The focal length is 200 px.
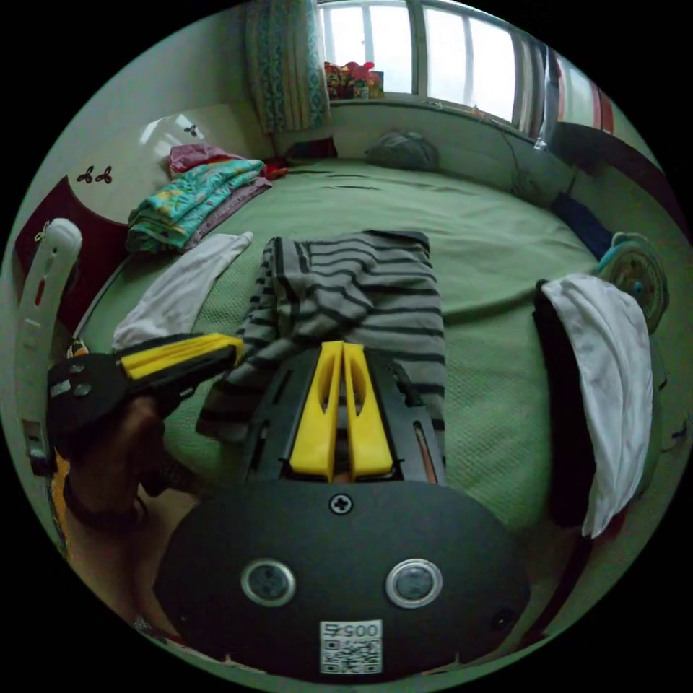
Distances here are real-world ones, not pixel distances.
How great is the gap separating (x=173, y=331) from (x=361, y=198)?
613mm

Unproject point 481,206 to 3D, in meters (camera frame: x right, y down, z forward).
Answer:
(0.502, -0.537, 0.540)

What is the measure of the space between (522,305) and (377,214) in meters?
0.39

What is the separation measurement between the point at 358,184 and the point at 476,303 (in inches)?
26.57

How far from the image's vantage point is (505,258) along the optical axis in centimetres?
34.6

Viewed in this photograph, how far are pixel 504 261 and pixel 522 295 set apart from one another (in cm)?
13.2

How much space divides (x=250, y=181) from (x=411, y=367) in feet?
3.03

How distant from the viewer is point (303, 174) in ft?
2.53

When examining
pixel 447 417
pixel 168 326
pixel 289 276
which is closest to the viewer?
pixel 447 417

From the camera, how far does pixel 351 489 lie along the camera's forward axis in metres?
0.05

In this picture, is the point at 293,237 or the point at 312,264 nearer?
the point at 312,264

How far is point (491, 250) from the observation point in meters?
0.36

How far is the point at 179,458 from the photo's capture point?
0.22 m

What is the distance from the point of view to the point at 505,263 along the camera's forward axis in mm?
340

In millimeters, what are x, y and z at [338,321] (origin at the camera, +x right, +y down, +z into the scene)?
(-9, -31, 215)

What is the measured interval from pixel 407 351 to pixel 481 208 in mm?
730

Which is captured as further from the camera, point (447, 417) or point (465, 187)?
point (465, 187)

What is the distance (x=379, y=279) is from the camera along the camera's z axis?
0.889ft

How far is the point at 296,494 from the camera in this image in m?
0.05

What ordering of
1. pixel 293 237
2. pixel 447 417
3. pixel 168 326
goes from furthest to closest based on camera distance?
pixel 293 237
pixel 168 326
pixel 447 417

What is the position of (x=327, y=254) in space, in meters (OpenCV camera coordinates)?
(-0.031, -0.147, 0.288)

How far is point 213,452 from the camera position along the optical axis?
20.8 centimetres

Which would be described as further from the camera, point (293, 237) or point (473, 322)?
point (293, 237)
